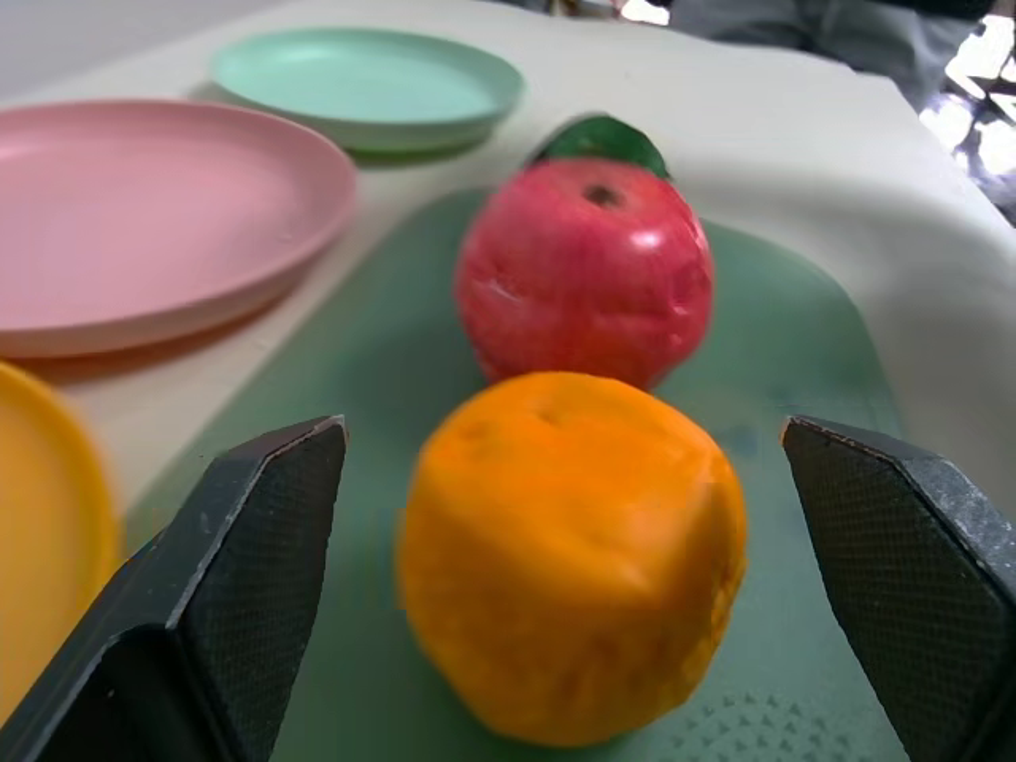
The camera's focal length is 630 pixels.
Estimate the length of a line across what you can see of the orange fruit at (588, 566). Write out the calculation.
Physical size ≈ 5.8 cm
Edges: (406, 509), (731, 612)
Apparent size = √((731 − 406)² + (612 − 509)²) = 341 px
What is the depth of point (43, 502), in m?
0.147
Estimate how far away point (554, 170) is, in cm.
17.5
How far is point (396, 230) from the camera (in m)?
0.280
